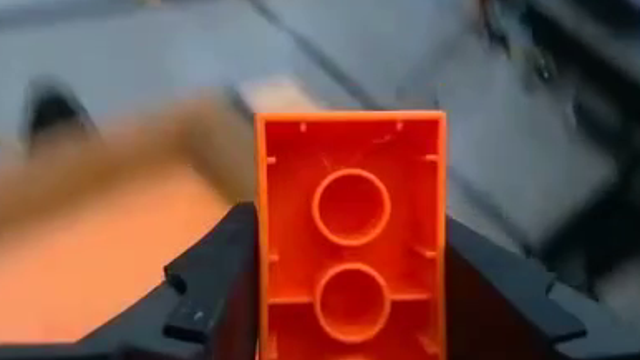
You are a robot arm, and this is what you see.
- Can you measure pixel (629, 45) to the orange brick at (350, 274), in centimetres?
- It's about 81.1 centimetres.
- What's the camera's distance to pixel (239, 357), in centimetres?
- About 7.4 centimetres.
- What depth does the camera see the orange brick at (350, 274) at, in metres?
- The orange brick at (350, 274) sits about 0.091 metres away.
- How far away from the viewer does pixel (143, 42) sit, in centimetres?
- 180.7 centimetres.
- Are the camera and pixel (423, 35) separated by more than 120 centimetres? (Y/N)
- Y
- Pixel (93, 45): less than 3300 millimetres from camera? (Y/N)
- Y
